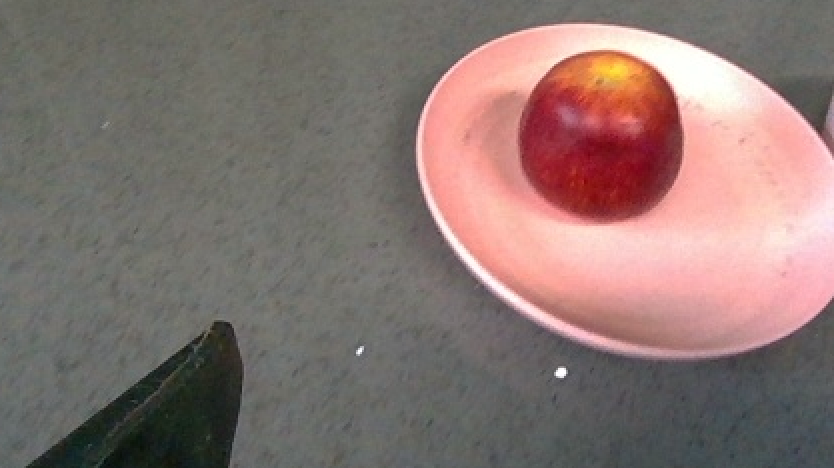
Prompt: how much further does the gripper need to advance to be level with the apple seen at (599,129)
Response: It's 24.2 cm.

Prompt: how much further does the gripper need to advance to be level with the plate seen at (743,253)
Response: It's 24.8 cm.

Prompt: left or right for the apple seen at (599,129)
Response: Looks like right.

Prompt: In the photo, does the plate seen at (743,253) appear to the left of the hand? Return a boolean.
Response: False

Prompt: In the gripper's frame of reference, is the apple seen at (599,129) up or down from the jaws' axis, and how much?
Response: The TCP, moving up or down in gripper coordinates to center on the apple seen at (599,129), needs to go 8.4 cm down.

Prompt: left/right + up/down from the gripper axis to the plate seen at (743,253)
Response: Move the gripper 12.1 cm right and 15.5 cm down.

